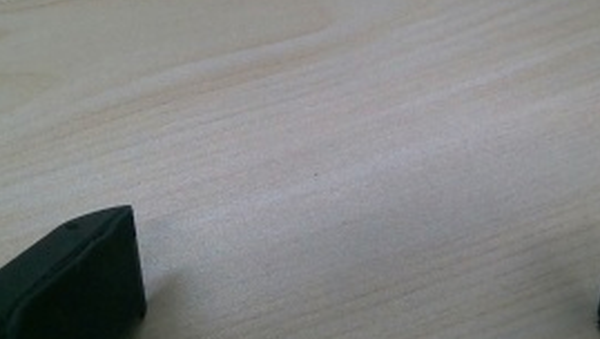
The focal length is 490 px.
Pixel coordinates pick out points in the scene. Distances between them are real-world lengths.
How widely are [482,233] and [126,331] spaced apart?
7.6cm

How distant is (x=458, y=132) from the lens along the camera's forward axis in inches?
4.66

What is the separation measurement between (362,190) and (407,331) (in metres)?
0.033

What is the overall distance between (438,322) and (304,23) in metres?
0.087

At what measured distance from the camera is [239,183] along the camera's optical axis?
0.378 feet

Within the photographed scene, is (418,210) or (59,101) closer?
(418,210)

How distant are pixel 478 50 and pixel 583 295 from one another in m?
0.068

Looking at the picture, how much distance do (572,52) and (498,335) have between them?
81 millimetres

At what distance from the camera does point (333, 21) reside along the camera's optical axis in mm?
138

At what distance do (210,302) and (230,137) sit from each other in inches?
1.61

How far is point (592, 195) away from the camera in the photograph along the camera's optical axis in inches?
4.26

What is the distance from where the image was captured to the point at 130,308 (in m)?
0.087

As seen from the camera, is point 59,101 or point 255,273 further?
point 59,101

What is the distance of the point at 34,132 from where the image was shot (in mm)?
125

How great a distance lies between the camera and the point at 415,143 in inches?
4.63

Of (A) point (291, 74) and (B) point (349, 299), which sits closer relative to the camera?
(B) point (349, 299)

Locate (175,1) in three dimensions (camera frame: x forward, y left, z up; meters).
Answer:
(0.144, 0.036, 0.048)

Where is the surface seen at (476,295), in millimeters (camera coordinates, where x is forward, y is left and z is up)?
(99, -37, -27)

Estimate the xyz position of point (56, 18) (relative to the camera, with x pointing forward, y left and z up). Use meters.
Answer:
(0.144, 0.068, 0.042)

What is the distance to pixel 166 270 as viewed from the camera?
10.6 cm

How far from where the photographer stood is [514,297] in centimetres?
9.8
